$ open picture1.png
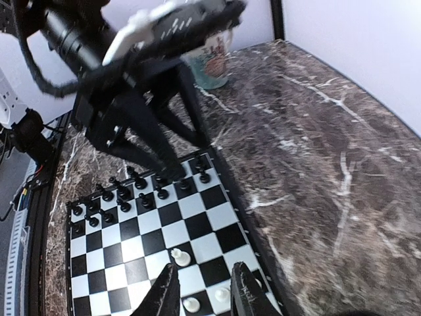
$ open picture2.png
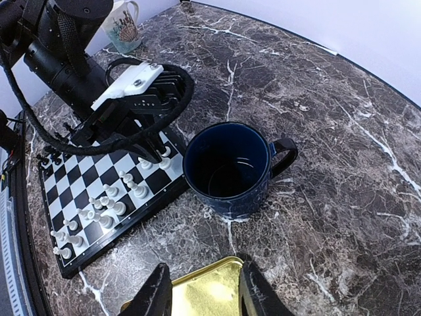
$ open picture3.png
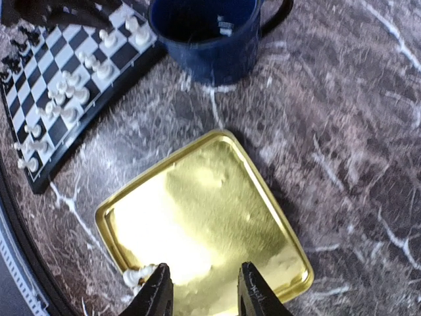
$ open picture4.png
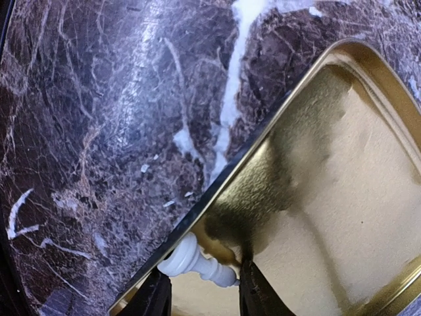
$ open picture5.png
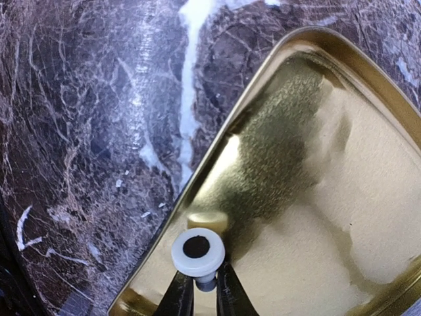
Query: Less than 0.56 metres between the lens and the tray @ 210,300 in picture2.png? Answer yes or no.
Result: Yes.
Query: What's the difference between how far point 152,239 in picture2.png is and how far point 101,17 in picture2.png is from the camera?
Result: 0.140 metres.
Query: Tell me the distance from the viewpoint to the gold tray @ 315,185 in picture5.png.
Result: 0.077 metres.
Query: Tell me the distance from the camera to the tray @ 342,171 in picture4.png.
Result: 0.079 metres.
